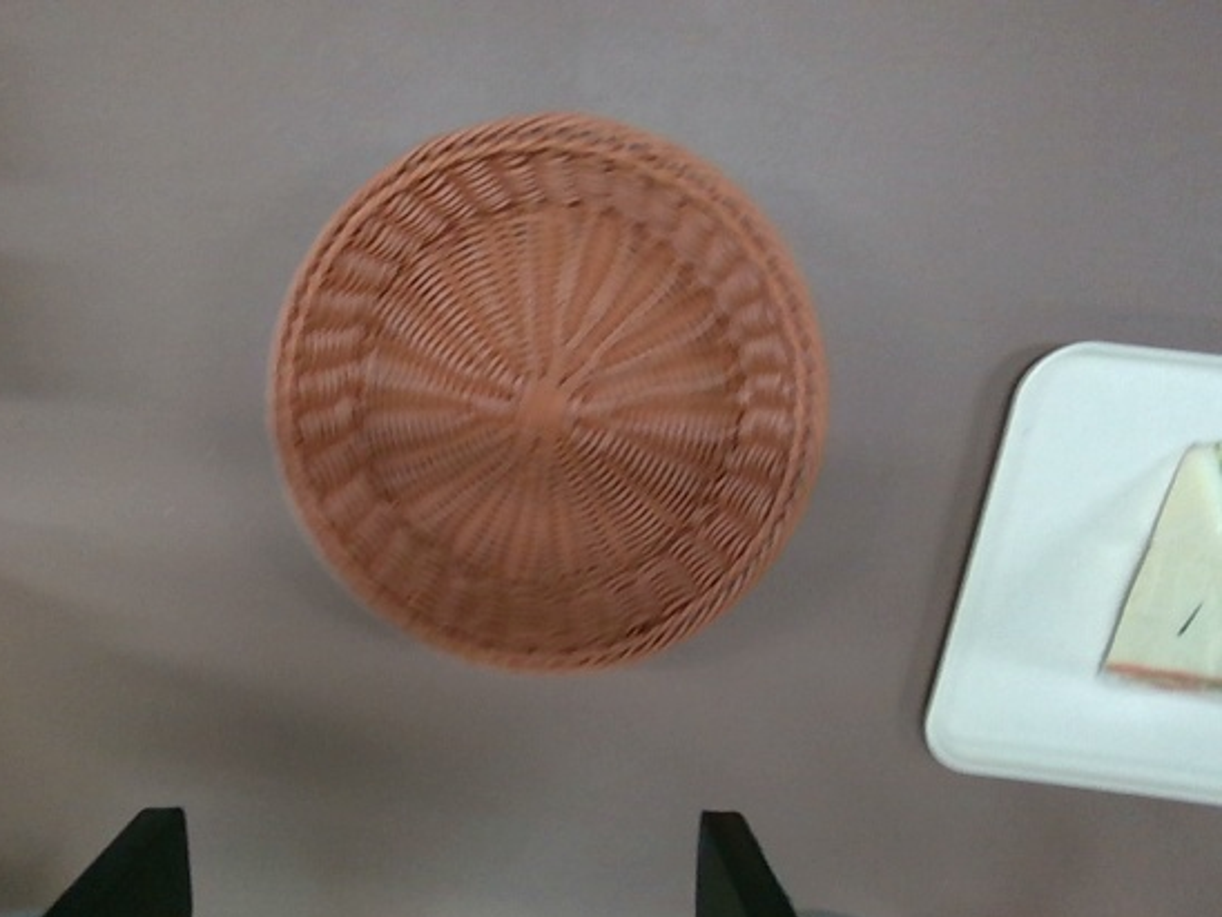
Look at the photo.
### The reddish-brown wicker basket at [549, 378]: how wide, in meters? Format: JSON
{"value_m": 0.285}

